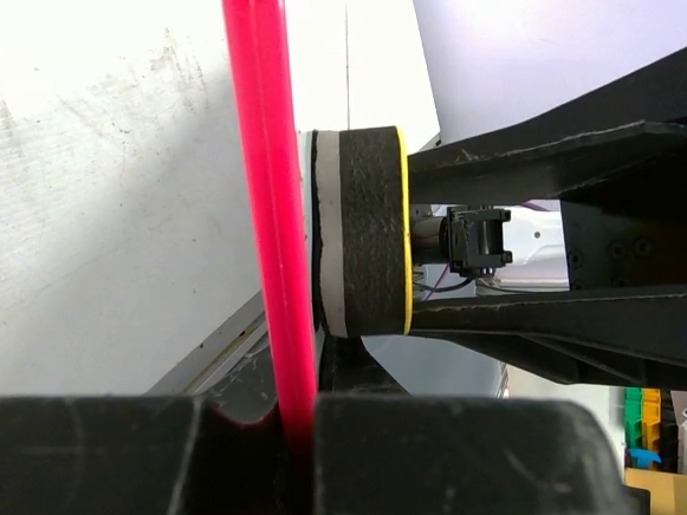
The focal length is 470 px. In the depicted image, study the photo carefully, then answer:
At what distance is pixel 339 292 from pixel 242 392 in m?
0.025

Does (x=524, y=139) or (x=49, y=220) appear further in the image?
(x=49, y=220)

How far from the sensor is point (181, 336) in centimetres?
32.6

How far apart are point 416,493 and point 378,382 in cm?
5.8

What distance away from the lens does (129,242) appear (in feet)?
0.967

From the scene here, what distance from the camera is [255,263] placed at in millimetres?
390

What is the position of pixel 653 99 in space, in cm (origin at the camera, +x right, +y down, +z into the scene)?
(6.4, -3.2, 9.6)

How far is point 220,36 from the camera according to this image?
36.6 centimetres

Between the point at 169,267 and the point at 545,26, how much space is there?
2.126 ft

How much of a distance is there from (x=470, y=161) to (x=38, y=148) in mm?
246

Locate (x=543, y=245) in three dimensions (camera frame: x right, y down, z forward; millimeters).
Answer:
(222, -14, 516)

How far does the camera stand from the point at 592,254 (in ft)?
0.471

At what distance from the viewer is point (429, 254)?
23.08 inches

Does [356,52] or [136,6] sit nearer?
[136,6]

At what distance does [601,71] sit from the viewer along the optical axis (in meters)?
0.677

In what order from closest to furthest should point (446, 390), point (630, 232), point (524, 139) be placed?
point (524, 139) < point (630, 232) < point (446, 390)

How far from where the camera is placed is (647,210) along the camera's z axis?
0.129m

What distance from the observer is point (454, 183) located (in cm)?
11.8

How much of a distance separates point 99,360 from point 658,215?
0.286 meters

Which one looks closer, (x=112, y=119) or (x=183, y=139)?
(x=112, y=119)

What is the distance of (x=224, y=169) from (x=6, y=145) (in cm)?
15.0

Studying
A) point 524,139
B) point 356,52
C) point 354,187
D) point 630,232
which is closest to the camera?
point 354,187

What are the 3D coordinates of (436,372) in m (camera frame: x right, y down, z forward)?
(0.146, 0.180, 0.722)
